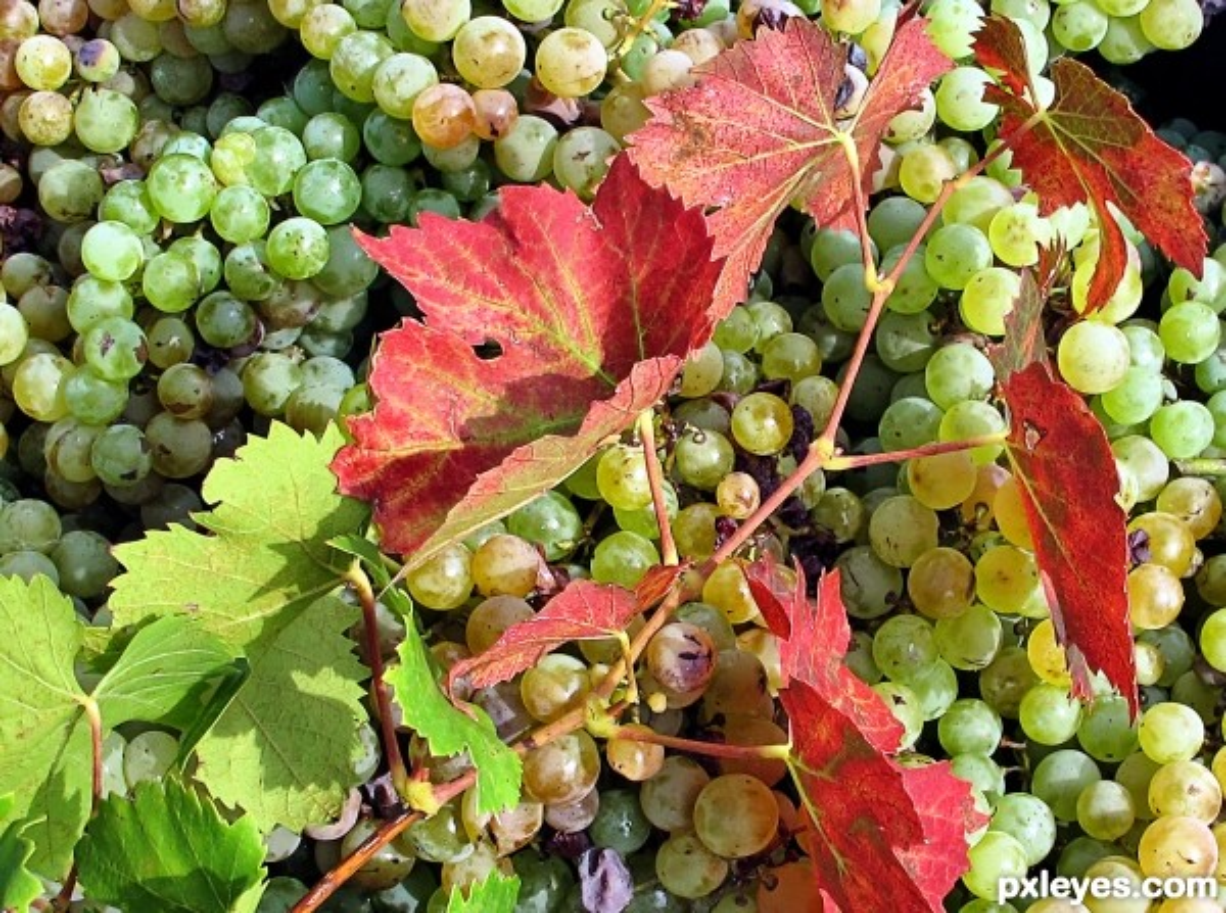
(1) Based on this photo, what's the distance between the green grape leaf at (266, 626) and the leaf with red and green gradient at (546, 358)?
A. 0.075 metres
B. 0.219 metres
C. 0.153 metres
D. 0.107 metres
Solution: A
(2) Can you measure the green grape at (736, 815) to the dried grape stem at (379, 675)?
A. 0.156 metres
B. 0.020 metres
C. 0.079 metres
D. 0.040 metres
Solution: C
(3) Let's figure out how wide the green grape at (736, 815) is.
A. 0.034 metres
B. 0.017 metres
Solution: B
(4) I'd like the real length of the green grape leaf at (266, 626), please.
A. 0.147 metres
B. 0.073 metres
Solution: B
